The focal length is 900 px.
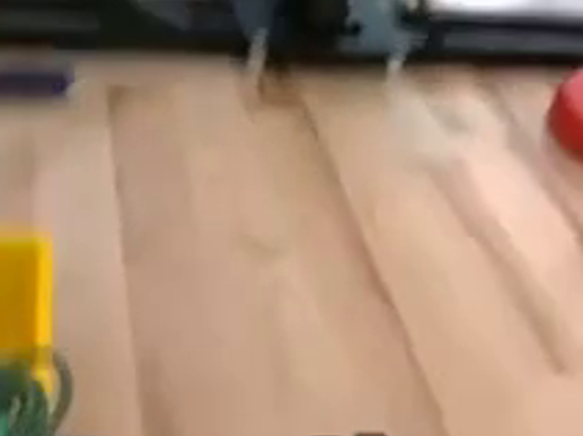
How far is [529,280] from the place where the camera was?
51.6cm

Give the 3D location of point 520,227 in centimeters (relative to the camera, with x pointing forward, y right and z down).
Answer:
(55.9, 14.0, 0.7)

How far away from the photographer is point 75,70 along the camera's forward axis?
2.087ft

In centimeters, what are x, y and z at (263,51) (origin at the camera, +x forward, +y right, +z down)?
(66.9, -2.1, -11.9)

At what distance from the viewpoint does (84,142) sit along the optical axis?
22.24 inches

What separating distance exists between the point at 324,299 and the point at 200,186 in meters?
0.118

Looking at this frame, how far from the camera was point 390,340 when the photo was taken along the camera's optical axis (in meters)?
0.454

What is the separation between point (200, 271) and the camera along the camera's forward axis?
477 mm

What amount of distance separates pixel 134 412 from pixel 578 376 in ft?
0.739

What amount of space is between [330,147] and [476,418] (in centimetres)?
24.0

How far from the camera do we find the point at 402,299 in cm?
48.2

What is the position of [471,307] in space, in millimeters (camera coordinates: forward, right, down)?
(487, 97, 50)

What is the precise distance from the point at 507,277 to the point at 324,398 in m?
0.155

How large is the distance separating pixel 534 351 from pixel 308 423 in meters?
0.137

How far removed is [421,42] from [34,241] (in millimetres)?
439

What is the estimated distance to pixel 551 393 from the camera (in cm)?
44.1

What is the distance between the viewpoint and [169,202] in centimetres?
52.5

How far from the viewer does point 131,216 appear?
1.663 ft
